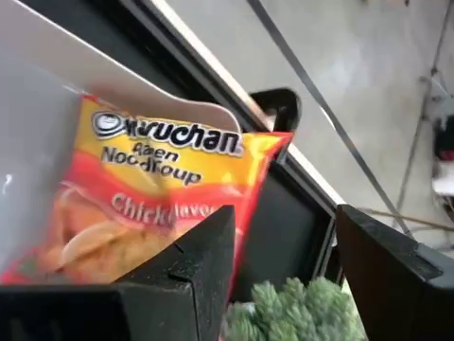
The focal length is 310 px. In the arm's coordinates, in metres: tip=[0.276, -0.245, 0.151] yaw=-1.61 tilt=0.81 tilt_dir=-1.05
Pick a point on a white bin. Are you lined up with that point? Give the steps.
White bin: pixel (21, 113)
Going straight down, the gripper lands at: (192, 208)
Error right in the picture ≈ -0.068 m
Error up in the picture ≈ 0.053 m
Picture right, in the arm's axes = (cos(yaw), sin(yaw)) = (cos(-1.61), sin(-1.61)) = (-0.039, -0.999)
Picture up, in the arm's axes = (-sin(yaw), cos(yaw)) = (0.999, -0.039)
Move = error right * picture right + error up * picture up = -0.068 * (-0.039, -0.999) + 0.053 * (0.999, -0.039) = (0.056, 0.066) m
Goal = tip + move = (0.276, -0.245) + (0.056, 0.066) = (0.332, -0.179) m
Distance to move = sqrt(0.056^2 + 0.066^2) = 0.087 m
Lined up (within 0.02 m)? 0.087 >= 0.02, so no
